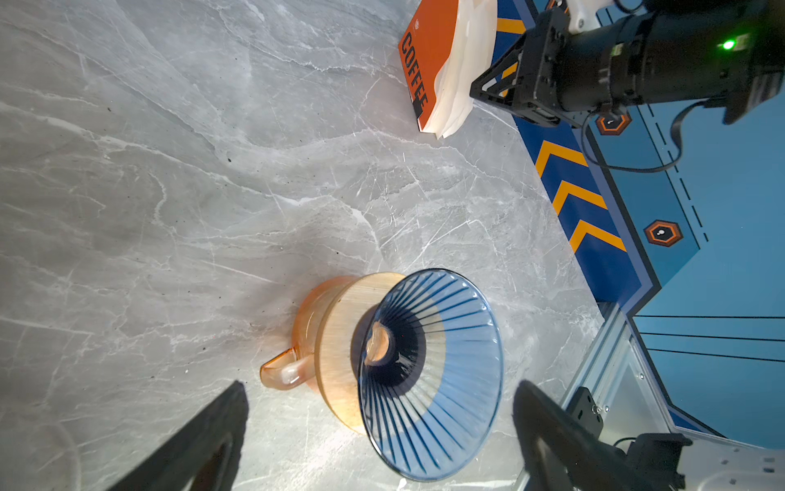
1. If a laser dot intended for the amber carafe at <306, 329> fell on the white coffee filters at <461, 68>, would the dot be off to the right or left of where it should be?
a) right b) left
a)
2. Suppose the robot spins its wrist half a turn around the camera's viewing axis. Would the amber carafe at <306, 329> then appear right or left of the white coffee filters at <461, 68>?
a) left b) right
b)
